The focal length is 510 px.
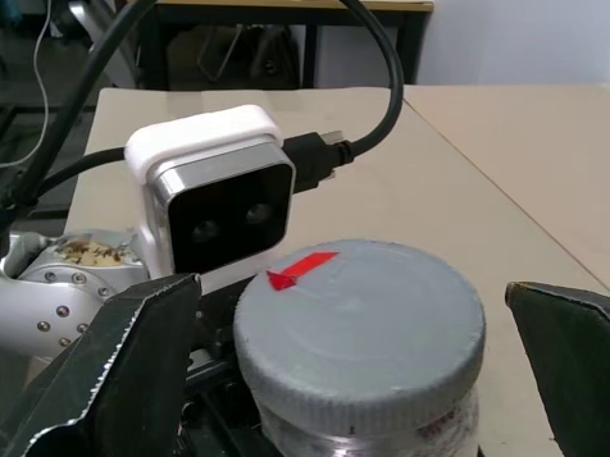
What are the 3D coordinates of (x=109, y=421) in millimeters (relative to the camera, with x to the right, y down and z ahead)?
(-24, 23, 61)

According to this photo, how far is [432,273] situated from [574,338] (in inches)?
1.21

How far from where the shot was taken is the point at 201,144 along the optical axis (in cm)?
14.3

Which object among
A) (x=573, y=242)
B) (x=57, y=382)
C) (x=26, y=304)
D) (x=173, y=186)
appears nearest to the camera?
(x=57, y=382)

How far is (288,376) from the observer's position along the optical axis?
3.21 inches

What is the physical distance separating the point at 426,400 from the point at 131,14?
0.14m

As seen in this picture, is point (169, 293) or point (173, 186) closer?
point (169, 293)

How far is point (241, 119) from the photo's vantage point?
15.0 cm

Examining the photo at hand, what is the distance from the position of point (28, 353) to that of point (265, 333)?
209 mm

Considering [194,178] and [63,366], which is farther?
[194,178]

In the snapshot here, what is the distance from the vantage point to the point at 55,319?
23.4cm

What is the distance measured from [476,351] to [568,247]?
394 millimetres

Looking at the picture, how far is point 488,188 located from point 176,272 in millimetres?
426

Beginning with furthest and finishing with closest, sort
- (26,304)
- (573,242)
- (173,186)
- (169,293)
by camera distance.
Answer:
1. (573,242)
2. (26,304)
3. (173,186)
4. (169,293)

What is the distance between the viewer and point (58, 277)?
0.23 metres

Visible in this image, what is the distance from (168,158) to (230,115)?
0.91 inches

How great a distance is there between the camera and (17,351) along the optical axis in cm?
24.8

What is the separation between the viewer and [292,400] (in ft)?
0.27

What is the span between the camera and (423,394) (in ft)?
0.26

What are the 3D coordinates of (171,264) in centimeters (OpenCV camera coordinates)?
(-4.0, 1.1, 15.2)

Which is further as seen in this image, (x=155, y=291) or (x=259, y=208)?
(x=259, y=208)

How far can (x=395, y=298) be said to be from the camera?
3.78 inches

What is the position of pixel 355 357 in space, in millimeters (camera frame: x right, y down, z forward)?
(9, 22, 85)
